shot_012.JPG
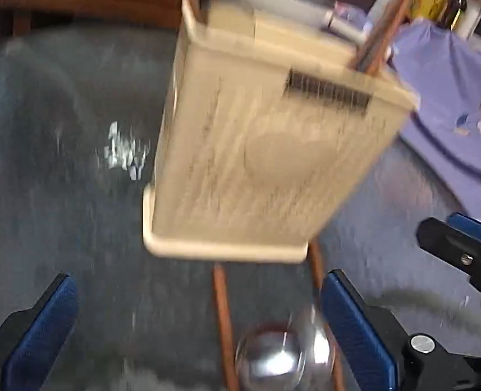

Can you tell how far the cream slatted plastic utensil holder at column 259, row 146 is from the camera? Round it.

18 cm

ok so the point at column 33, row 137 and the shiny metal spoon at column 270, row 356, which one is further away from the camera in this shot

The point at column 33, row 137

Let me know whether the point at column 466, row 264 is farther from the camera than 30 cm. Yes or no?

No

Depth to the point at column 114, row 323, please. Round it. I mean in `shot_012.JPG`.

19 cm

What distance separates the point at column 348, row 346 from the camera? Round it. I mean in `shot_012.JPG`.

9 cm

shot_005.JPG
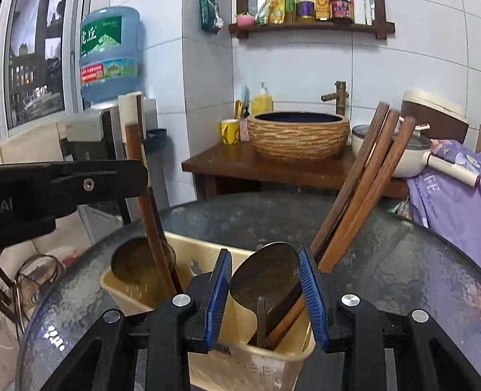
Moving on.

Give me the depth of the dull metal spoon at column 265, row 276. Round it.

13 cm

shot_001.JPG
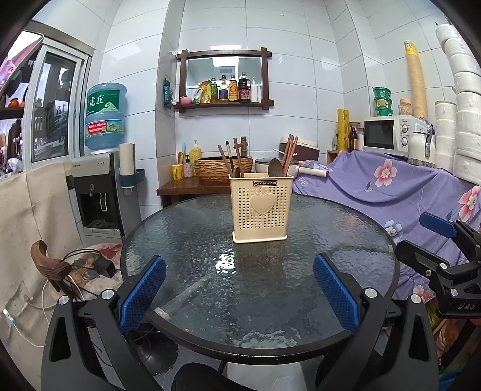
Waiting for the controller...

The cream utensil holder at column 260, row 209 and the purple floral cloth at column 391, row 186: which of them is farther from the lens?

The purple floral cloth

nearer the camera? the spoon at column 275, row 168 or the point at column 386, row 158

The spoon at column 275, row 168

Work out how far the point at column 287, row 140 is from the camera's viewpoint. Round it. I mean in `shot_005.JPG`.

72 cm

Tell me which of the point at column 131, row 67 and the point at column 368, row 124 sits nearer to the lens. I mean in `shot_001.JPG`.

The point at column 131, row 67

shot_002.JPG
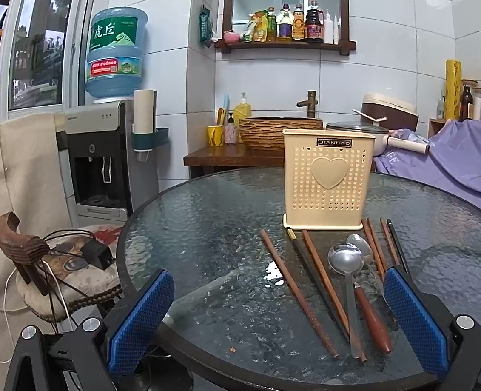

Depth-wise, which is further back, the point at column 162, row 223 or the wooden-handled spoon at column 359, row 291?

The point at column 162, row 223

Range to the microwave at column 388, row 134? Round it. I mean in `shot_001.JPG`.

80 cm

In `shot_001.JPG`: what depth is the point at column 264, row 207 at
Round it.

41 cm

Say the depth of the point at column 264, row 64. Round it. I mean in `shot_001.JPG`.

119 cm

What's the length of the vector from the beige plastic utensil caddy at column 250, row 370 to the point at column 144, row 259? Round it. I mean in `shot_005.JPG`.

10 cm

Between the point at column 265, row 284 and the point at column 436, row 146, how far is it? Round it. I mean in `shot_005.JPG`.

79 cm

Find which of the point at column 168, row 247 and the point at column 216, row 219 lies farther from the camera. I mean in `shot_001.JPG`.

The point at column 216, row 219

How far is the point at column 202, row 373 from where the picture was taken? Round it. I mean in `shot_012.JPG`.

19 cm

